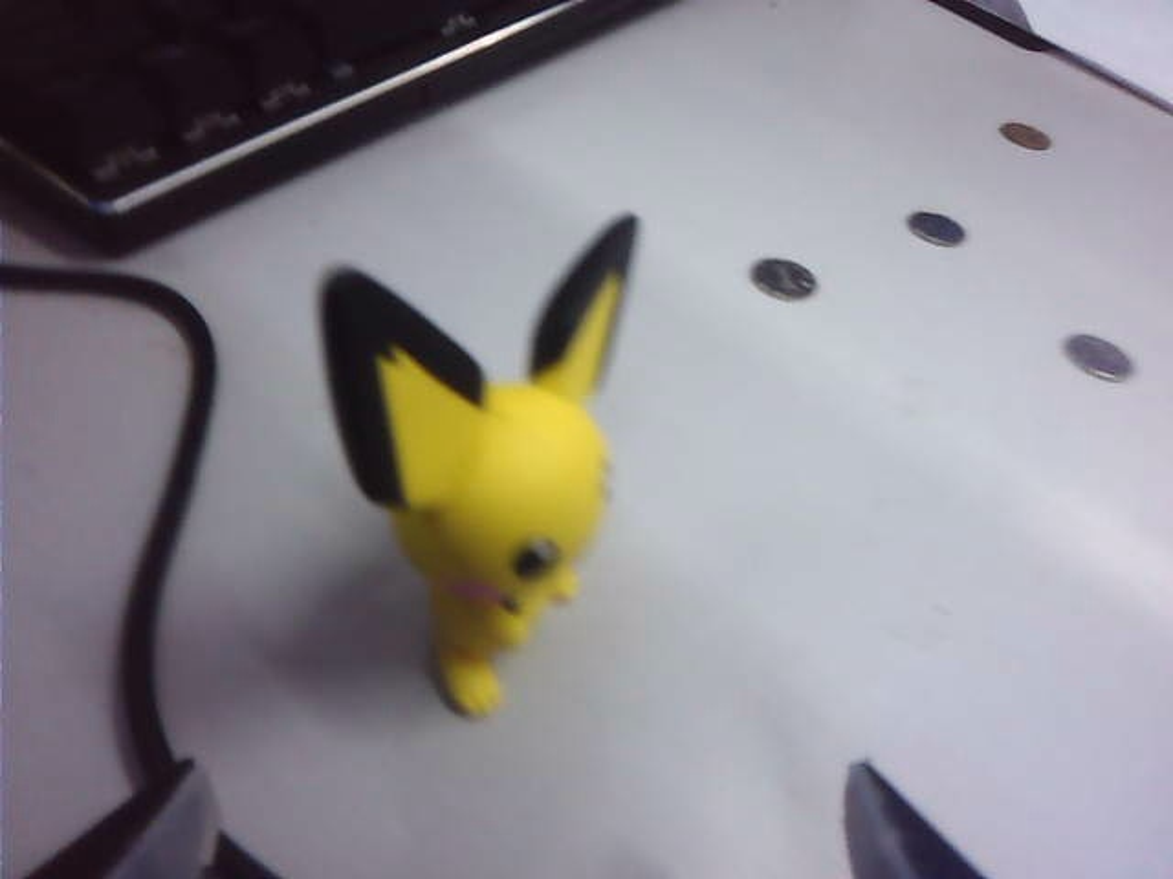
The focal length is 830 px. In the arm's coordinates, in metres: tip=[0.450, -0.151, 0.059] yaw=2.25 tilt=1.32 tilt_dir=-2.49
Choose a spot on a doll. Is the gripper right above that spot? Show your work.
Doll: pixel (492, 497)
Spot straight below the gripper: (513, 875)
Error right in the image ≈ -0.006 m
Error up in the image ≈ 0.027 m
Image right, in the arm's axes = (cos(yaw), sin(yaw)) = (cos(2.25), sin(2.25)) = (-0.628, 0.778)
Image up, in the arm's axes = (-sin(yaw), cos(yaw)) = (-0.778, -0.628)
Move = error right · image right + error up · image up = -0.006 · (-0.628, 0.778) + 0.027 · (-0.778, -0.628) = (-0.017, -0.022) m
New position = tip + move = (0.450, -0.151) + (-0.017, -0.022) = (0.433, -0.173) m
Length of the move = √((-0.017)² + (-0.022)²) = 0.028 m
Lined up (within 0.02 m)? 0.028 ≥ 0.02, so no
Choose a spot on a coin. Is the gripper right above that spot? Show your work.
Coin: pixel (1025, 138)
Spot straight below the gripper: (513, 875)
Error right in the image ≈ 0.178 m
Error up in the image ≈ 0.283 m
Image right, in the arm's axes = (cos(yaw), sin(yaw)) = (cos(2.25), sin(2.25)) = (-0.628, 0.778)
Image up, in the arm's axes = (-sin(yaw), cos(yaw)) = (-0.778, -0.628)
Move = error right · image right + error up · image up = 0.178 · (-0.628, 0.778) + 0.283 · (-0.778, -0.628) = (-0.332, -0.039) m
New position = tip + move = (0.450, -0.151) + (-0.332, -0.039) = (0.118, -0.190) m
Length of the move = √((-0.332)² + (-0.039)²) = 0.334 m
Lined up (within 0.02 m)? 0.334 ≥ 0.02, so no
